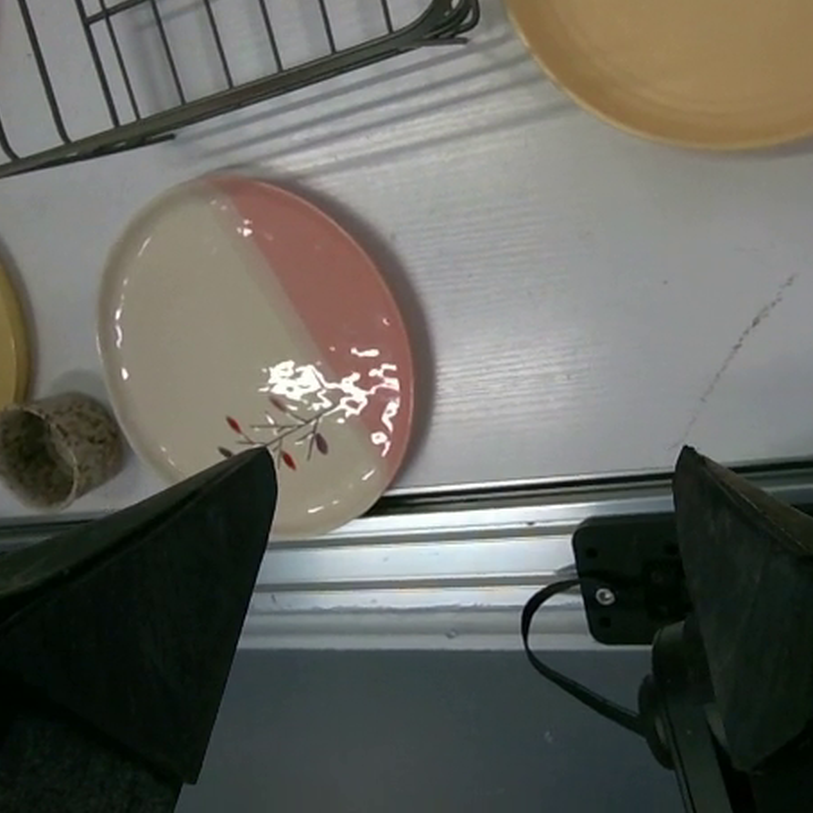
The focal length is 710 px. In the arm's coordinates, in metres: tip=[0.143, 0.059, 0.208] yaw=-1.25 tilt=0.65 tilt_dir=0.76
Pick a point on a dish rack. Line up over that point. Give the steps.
Dish rack: pixel (269, 25)
Where the gripper would land: (620, 300)
Gap right in the image ~ -0.180 m
Gap up in the image ~ 0.129 m
Image right, in the arm's axes = (cos(yaw), sin(yaw)) = (cos(-1.25), sin(-1.25)) = (0.315, -0.949)
Image up, in the arm's axes = (-sin(yaw), cos(yaw)) = (0.949, 0.315)
Move = gap right * image right + gap up * image up = -0.180 * (0.315, -0.949) + 0.129 * (0.949, 0.315) = (0.066, 0.211) m
New position = tip + move = (0.143, 0.059) + (0.066, 0.211) = (0.209, 0.270) m
Length of the move = sqrt(0.066**2 + 0.211**2) = 0.221 m
Lined up to begin with (within 0.02 m)? 0.221 >= 0.02, so no
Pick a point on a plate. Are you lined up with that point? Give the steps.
Plate: pixel (253, 330)
Where the gripper would land: (620, 300)
Gap right in the image ~ -0.204 m
Gap up in the image ~ -0.027 m
Image right, in the arm's axes = (cos(yaw), sin(yaw)) = (cos(-1.25), sin(-1.25)) = (0.315, -0.949)
Image up, in the arm's axes = (-sin(yaw), cos(yaw)) = (0.949, 0.315)
Move = gap right * image right + gap up * image up = -0.204 * (0.315, -0.949) + (-0.027) * (0.949, 0.315) = (-0.090, 0.185) m
New position = tip + move = (0.143, 0.059) + (-0.090, 0.185) = (0.053, 0.244) m
Length of the move = sqrt((-0.090)**2 + 0.185**2) = 0.206 m
Lined up (within 0.02 m)? 0.206 >= 0.02, so no
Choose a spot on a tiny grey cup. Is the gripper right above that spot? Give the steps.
Tiny grey cup: pixel (58, 445)
Where the gripper would land: (620, 300)
Gap right in the image ~ -0.367 m
Gap up in the image ~ -0.115 m
Image right, in the arm's axes = (cos(yaw), sin(yaw)) = (cos(-1.25), sin(-1.25)) = (0.315, -0.949)
Image up, in the arm's axes = (-sin(yaw), cos(yaw)) = (0.949, 0.315)
Move = gap right * image right + gap up * image up = -0.367 * (0.315, -0.949) + (-0.115) * (0.949, 0.315) = (-0.225, 0.312) m
New position = tip + move = (0.143, 0.059) + (-0.225, 0.312) = (-0.082, 0.371) m
Length of the move = sqrt((-0.225)**2 + 0.312**2) = 0.385 m
Lined up (within 0.02 m)? 0.385 >= 0.02, so no
